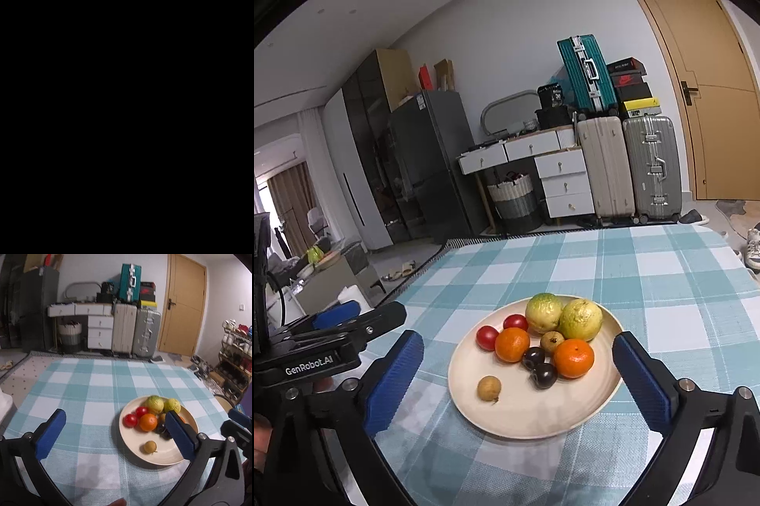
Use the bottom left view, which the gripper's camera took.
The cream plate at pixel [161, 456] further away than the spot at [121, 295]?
no

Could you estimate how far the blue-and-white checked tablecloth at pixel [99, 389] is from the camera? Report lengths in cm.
36.0 centimetres

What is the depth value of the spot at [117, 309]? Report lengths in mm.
1358 millimetres

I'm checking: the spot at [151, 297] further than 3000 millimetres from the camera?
no

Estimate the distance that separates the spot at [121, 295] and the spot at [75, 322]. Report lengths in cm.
77.3 centimetres

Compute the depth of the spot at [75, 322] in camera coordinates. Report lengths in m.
1.506 metres

